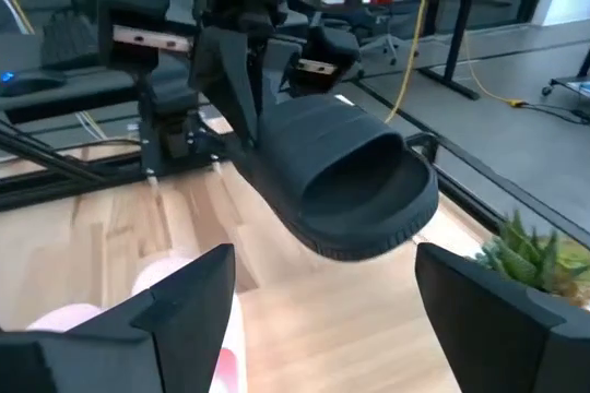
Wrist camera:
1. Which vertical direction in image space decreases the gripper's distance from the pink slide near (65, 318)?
down
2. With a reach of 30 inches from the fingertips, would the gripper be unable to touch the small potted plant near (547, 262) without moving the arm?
no
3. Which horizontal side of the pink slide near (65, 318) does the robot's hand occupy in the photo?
right
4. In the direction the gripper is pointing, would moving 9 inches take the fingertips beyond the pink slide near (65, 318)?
yes
